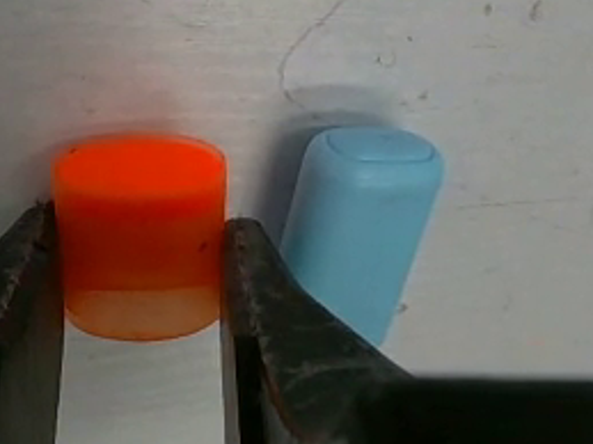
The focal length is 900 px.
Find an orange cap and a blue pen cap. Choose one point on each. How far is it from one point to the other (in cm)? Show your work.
Orange cap: pixel (138, 200), depth ~ 12.8 cm
Blue pen cap: pixel (367, 188), depth ~ 14.1 cm
Difference in the image plane ~ 3.5 cm
Depth difference = 14.1 - 12.8 = 1.3 cm
Straight-line distance = sqrt(difference in the image plane**2 + depth difference**2) = sqrt(3.5**2 + 1.3**2) = 3.7 cm
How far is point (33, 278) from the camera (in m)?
0.114
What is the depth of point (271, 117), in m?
0.151
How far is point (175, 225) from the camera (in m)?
0.129
